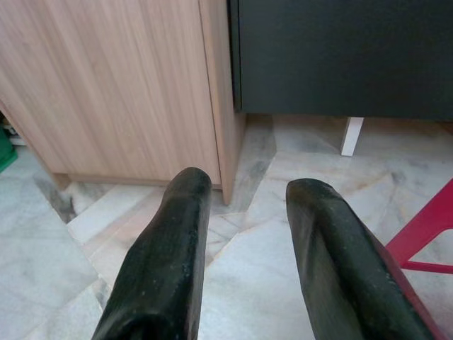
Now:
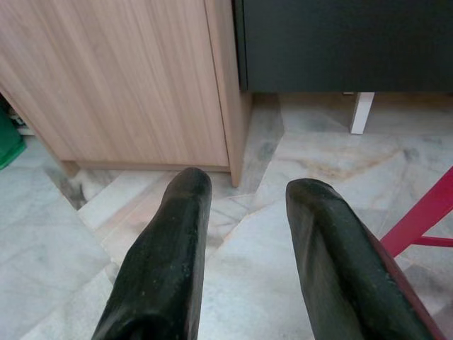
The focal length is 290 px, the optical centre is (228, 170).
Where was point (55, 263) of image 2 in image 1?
[40, 278]
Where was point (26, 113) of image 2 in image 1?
[20, 125]
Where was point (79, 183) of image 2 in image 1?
[70, 196]
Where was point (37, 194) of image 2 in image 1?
[26, 206]
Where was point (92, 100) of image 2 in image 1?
[88, 115]
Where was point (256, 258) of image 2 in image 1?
[245, 278]
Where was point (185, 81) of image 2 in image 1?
[180, 101]
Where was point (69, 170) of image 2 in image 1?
[59, 182]
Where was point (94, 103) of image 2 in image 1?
[90, 117]
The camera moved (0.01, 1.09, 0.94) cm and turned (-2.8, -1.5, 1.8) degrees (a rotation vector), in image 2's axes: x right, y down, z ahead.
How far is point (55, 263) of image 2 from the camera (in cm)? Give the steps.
Same point in image 1: (40, 278)
Lens distortion: small
With the camera's turn undone = (40, 278) rotated by (2.8, 1.5, -1.8) degrees = (57, 266)
Shift in y = 266 - 263 = 3 px, too small to triangulate
Depth ≈ 75.0 cm
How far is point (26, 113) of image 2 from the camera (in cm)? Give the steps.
Same point in image 1: (20, 125)
Lens distortion: small
With the camera's turn undone = (20, 125) rotated by (2.8, 1.5, -1.8) degrees = (28, 118)
Shift in y = 118 - 113 = 5 px, too small to triangulate
Depth ≈ 76.8 cm
